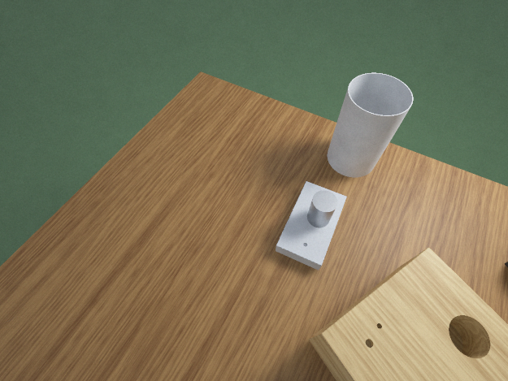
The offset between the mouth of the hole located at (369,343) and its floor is 0.6 cm.
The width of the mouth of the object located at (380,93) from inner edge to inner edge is 7.5 cm.
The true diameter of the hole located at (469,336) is 3.5 cm.
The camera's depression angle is 59°.
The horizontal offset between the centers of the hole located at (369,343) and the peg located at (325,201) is 15.1 cm.
